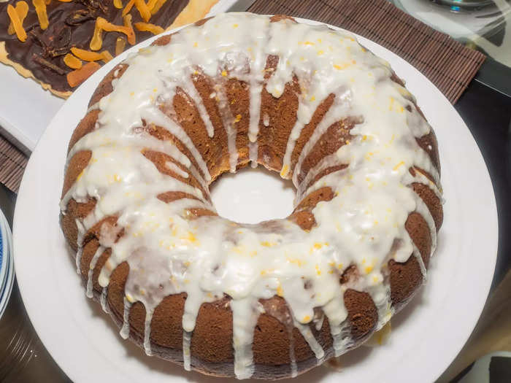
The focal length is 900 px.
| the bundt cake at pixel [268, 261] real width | 25.0 cm |
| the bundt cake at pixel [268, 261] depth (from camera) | 56.1 cm |
